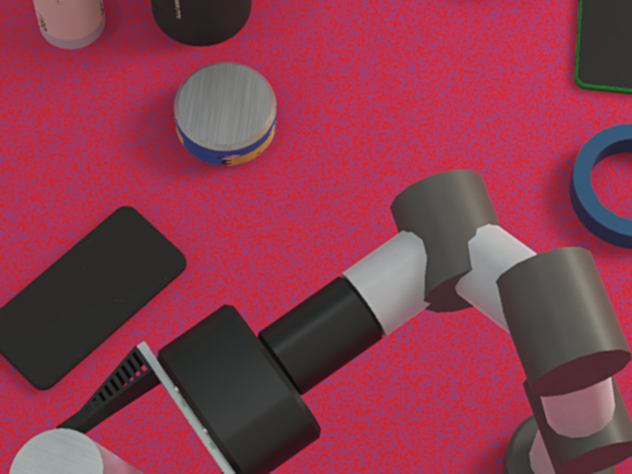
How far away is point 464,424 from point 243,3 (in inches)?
16.06

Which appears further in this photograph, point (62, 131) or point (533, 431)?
point (62, 131)

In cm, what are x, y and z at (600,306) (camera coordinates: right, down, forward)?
(16.7, 4.1, 101.6)

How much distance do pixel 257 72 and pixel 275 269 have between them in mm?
170

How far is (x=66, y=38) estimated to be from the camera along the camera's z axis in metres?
1.49

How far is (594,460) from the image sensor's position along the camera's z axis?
3.966 feet

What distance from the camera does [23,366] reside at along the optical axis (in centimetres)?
136.5

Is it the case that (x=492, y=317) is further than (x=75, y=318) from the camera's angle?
No

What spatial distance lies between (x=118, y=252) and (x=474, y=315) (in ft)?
0.96

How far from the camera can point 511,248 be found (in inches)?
41.58

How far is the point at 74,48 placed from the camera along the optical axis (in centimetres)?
150.2

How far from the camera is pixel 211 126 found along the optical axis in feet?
4.69

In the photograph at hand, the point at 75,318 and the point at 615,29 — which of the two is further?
the point at 615,29

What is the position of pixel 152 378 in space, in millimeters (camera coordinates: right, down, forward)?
(-103, 89, 1094)

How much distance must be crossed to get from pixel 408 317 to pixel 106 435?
362mm

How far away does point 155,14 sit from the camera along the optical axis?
150.0 centimetres

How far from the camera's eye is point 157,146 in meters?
1.46
